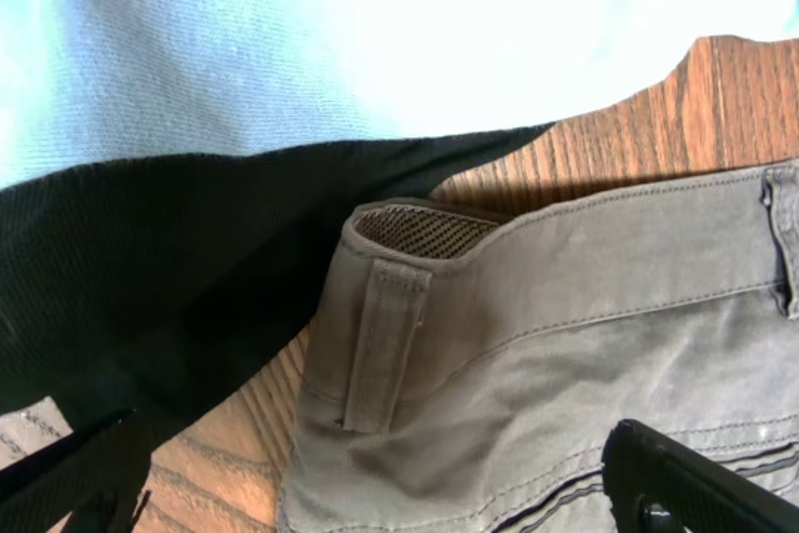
Q: Which direction in the image should the cloth at (647, 305) move to be in line with the gripper? Say right or left.
A: Left
Q: To move the cloth at (647, 305) onto the spot where the waistband at (666, 245) is, which way and how far in camera left/right, up/down and forward/back? [inches]
A: Right: 0.2 inches / up: 0.7 inches / back: 0.1 inches
